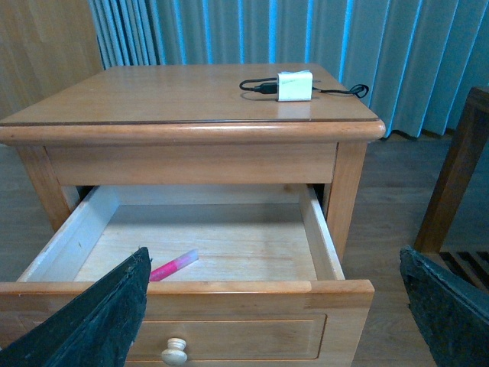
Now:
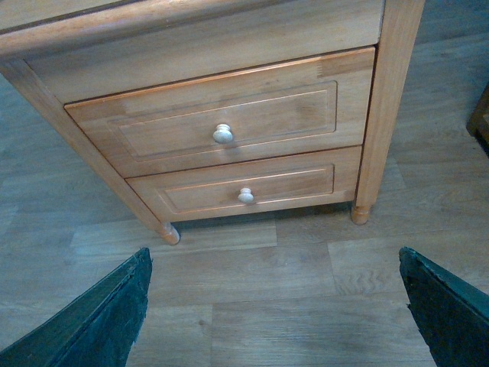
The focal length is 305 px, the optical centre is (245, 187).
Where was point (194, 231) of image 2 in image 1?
hidden
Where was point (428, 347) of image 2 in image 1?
on the gripper
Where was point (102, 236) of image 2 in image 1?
hidden
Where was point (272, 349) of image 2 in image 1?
out of view
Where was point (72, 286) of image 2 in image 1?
hidden
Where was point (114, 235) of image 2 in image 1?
hidden
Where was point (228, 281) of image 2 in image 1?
hidden
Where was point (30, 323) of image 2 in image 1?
out of view
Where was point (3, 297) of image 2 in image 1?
out of view
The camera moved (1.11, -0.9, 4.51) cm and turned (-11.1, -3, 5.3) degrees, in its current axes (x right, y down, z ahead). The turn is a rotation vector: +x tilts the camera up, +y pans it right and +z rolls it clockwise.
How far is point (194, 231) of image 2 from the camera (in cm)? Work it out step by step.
Match in image 1: hidden, so can't triangulate
Depth by eye ≈ 75.0 cm
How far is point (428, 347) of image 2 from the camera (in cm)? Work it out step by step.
Match in image 1: it moves with the camera, so can't triangulate
Depth by eye ≈ 8.2 cm
